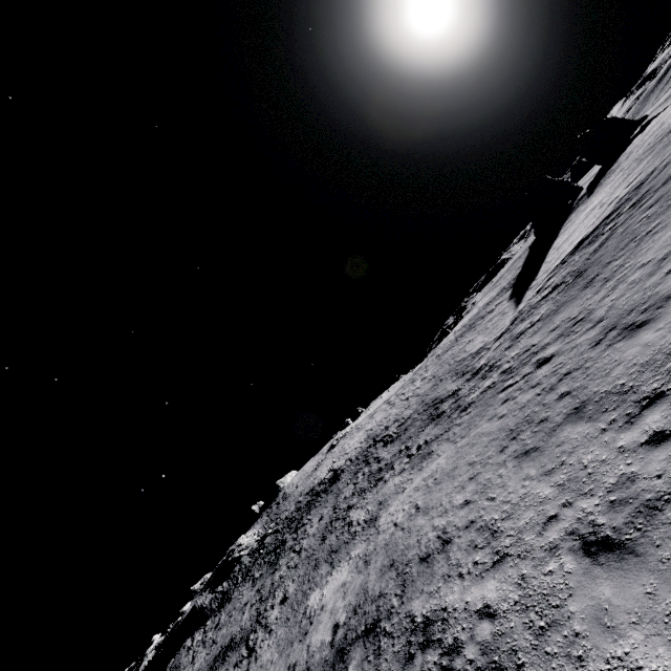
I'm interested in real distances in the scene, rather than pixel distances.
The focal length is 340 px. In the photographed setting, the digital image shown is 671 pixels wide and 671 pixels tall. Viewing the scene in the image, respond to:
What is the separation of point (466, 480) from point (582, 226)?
907 inches

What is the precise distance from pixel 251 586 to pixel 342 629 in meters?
29.7

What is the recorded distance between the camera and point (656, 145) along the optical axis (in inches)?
821

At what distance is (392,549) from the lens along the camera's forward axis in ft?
40.4

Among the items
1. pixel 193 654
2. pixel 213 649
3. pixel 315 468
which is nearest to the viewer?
pixel 213 649

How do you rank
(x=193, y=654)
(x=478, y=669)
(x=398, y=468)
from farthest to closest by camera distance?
(x=193, y=654) > (x=398, y=468) > (x=478, y=669)

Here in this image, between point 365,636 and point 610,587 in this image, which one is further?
point 365,636

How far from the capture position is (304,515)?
3788cm

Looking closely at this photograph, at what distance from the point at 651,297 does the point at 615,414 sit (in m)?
4.06

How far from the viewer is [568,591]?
4.75m

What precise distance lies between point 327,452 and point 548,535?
5552 centimetres

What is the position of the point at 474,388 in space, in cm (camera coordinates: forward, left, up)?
(1928, -798, -304)

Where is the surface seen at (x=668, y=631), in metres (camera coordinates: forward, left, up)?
(3.41, -3.38, -3.01)

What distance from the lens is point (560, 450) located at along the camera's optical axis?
24.8 ft

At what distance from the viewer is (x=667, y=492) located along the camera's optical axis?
14.7 ft

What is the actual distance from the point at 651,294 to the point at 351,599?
45.8 ft

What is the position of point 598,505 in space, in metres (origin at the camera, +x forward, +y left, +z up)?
(5.44, -4.26, -2.76)

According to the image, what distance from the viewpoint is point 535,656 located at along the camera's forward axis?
4.52m

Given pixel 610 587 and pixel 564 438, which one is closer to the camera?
pixel 610 587

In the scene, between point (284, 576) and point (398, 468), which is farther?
point (284, 576)

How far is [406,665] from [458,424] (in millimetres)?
11244

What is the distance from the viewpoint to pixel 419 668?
643cm

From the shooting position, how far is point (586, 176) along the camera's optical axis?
225 feet
